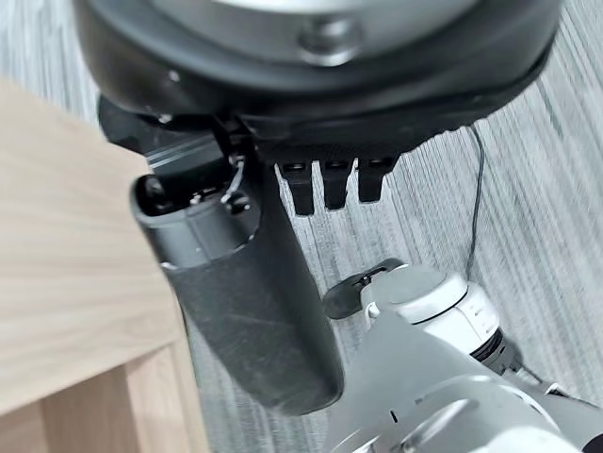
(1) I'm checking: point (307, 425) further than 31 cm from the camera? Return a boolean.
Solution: True
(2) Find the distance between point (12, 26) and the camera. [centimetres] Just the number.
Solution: 76.8
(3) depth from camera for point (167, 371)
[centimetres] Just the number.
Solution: 55.9
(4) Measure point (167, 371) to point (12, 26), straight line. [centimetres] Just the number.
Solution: 102.6
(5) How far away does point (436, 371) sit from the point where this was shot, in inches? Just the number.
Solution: 5.1
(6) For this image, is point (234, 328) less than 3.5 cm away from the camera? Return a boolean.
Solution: False
